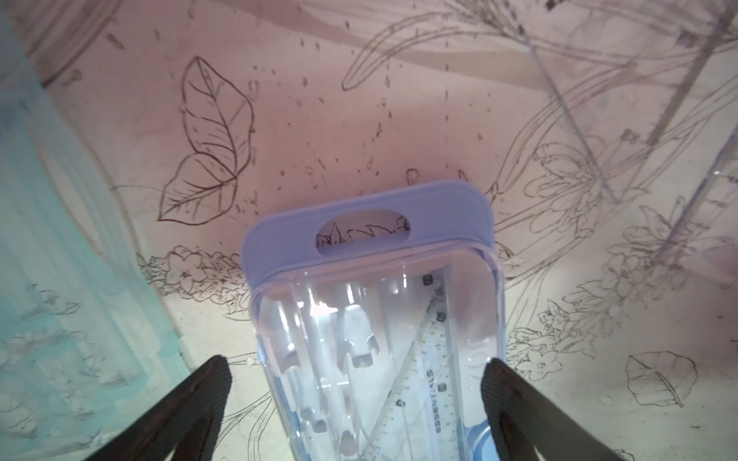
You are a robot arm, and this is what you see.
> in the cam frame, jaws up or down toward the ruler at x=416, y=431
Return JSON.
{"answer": "down"}
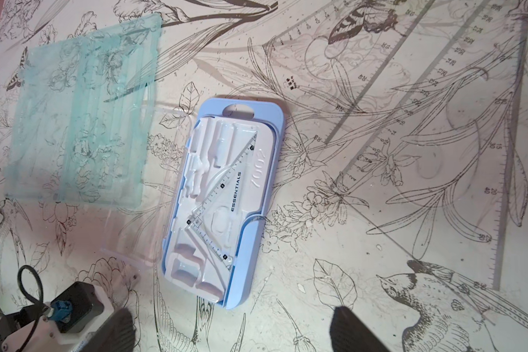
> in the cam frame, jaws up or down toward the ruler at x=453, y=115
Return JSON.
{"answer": "up"}
